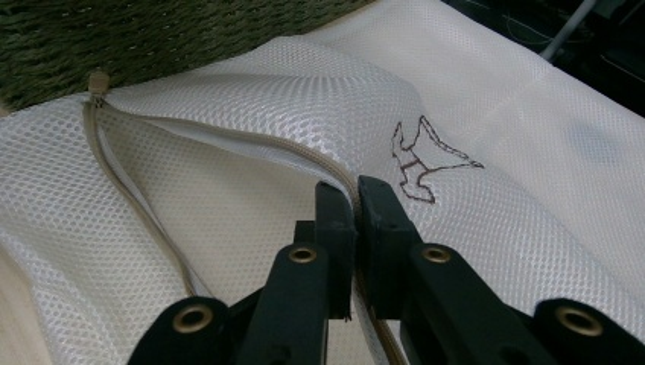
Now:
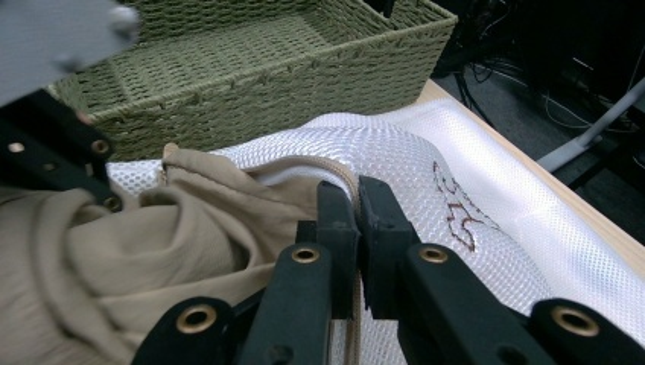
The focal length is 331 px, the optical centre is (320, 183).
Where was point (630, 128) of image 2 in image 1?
[588, 37]
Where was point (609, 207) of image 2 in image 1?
hidden
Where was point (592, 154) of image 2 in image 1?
hidden
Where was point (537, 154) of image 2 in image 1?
hidden
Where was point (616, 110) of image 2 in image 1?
[575, 19]
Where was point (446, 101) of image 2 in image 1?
out of view
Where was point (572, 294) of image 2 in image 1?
[575, 166]
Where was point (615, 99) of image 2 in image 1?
[571, 11]
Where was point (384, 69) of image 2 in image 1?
out of view
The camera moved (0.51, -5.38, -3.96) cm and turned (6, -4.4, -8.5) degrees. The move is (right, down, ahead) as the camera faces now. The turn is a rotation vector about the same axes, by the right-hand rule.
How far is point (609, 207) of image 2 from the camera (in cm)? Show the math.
In image 1: hidden, so can't triangulate
Depth ~ 110.3 cm
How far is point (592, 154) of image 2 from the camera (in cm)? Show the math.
In image 1: hidden, so can't triangulate
Depth ~ 125.0 cm
